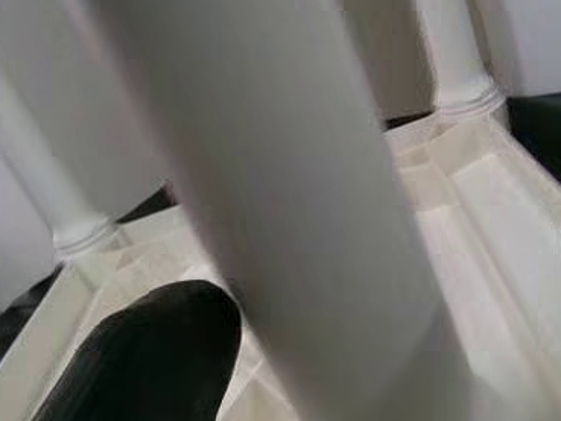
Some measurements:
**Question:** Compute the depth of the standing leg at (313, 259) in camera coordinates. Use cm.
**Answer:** I'd say 8.2 cm.

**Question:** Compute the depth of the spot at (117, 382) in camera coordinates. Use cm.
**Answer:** I'd say 7.2 cm.

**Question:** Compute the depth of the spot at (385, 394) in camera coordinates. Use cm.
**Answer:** I'd say 8.8 cm.

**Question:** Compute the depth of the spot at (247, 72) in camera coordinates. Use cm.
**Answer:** I'd say 7.2 cm.

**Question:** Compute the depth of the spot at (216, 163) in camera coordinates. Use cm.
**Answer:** I'd say 7.8 cm.

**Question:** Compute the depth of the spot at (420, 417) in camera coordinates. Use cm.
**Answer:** I'd say 9.0 cm.

